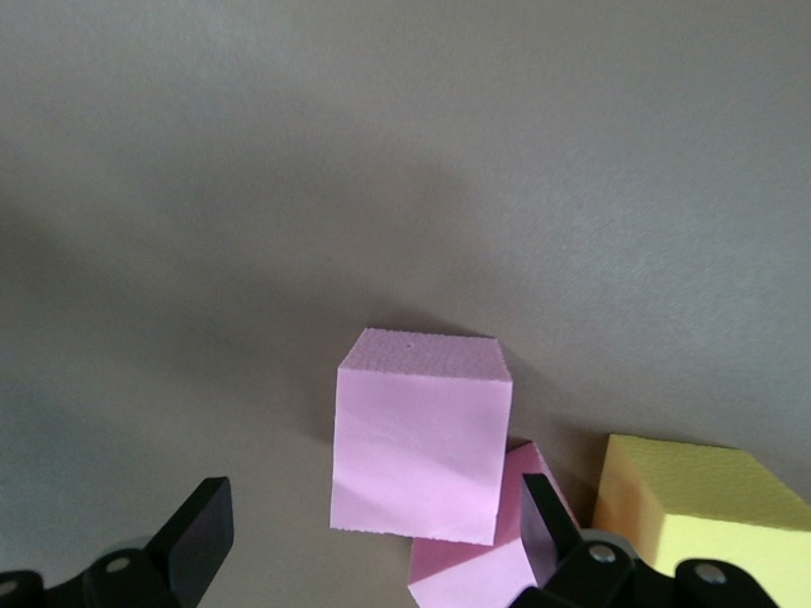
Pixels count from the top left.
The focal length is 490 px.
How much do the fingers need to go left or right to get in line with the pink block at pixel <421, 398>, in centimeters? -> Right: 1.5 centimeters.
